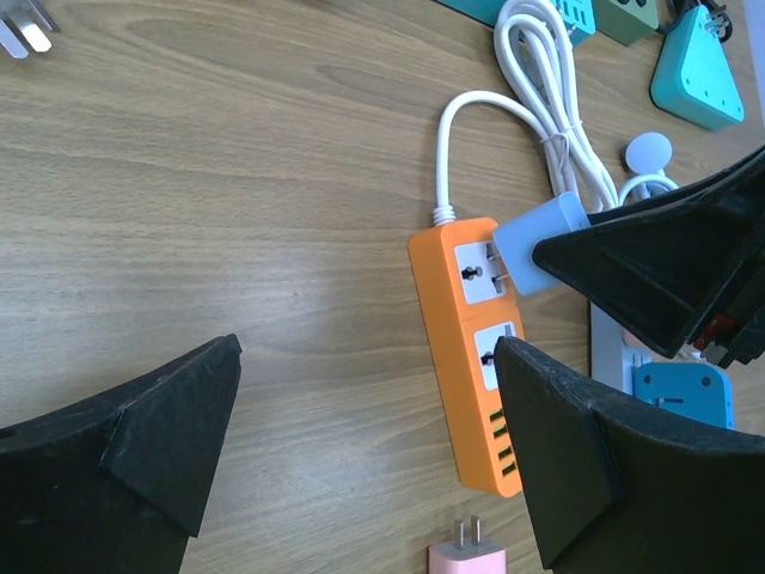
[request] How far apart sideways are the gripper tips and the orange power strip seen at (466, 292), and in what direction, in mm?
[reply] 51 millimeters right.
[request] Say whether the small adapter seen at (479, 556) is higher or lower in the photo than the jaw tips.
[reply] In the photo, the small adapter seen at (479, 556) appears lower than the jaw tips.
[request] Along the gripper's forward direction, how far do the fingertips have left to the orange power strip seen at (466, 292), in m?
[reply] Estimated 0.083 meters.
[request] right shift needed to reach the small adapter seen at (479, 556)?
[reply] yes
